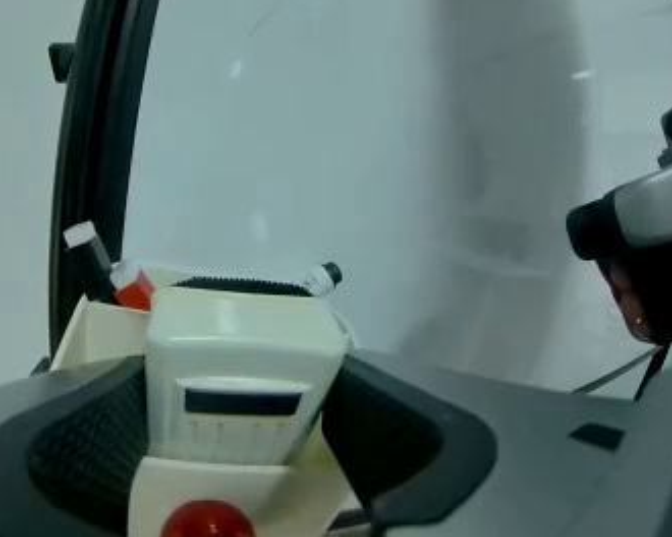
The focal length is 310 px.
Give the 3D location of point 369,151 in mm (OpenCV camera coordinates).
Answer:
(23, -70, 183)

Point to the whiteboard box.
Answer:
(265, 491)

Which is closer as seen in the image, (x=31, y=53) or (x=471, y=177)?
(x=31, y=53)

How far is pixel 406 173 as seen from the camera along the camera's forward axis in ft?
0.651

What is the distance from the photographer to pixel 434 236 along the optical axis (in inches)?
8.77

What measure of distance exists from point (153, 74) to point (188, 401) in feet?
0.514

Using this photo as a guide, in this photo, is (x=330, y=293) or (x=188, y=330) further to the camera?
(x=330, y=293)

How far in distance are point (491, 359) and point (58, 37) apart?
418mm

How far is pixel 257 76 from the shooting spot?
0.143 meters

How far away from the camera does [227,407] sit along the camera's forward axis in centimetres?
7.6

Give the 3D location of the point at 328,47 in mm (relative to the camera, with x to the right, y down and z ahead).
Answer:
(4, -126, 154)

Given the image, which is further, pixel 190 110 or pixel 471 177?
pixel 471 177

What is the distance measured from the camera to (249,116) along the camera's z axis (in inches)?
5.85

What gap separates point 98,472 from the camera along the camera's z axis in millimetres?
54

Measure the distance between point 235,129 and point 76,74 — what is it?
91 millimetres

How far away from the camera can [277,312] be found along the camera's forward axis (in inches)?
3.20

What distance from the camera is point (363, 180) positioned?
187 mm

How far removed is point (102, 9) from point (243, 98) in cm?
9.2
